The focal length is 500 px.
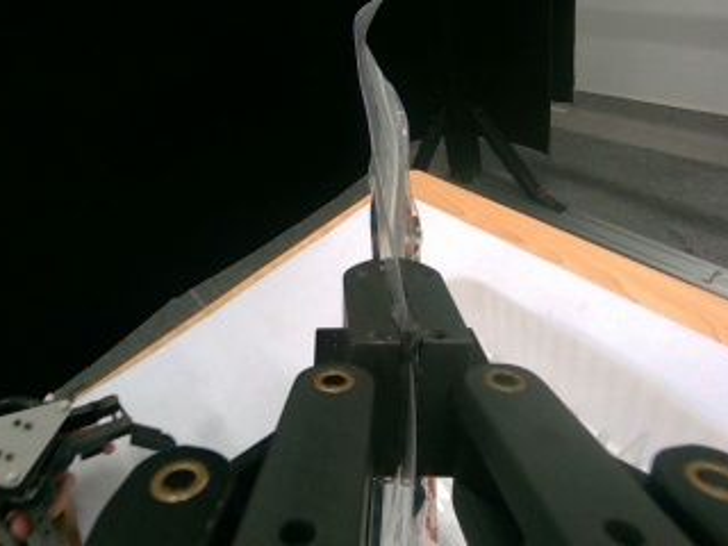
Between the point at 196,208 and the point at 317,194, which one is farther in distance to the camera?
the point at 317,194

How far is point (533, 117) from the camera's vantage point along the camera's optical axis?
57.50 inches

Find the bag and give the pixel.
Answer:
[390,192]

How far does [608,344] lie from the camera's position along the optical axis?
1.403ft

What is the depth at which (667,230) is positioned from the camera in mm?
1364

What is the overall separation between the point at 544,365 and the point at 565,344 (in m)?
0.038

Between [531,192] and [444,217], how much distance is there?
3.523 feet

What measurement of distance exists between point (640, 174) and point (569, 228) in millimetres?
326

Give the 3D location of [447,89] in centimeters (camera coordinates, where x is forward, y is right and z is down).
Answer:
(150.7, 25.0, -55.6)

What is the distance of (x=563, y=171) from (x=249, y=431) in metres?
1.495

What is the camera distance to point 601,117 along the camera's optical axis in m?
1.798

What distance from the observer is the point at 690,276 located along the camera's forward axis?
4.049 feet

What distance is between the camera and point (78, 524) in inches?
16.83

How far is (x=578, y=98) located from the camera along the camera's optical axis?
185.4 centimetres

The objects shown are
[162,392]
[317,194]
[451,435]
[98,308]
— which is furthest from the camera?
[317,194]

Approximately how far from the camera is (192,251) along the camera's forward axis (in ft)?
4.788

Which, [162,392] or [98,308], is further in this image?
[98,308]

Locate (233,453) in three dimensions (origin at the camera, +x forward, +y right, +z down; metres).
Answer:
(0.441, -0.118, 0.163)
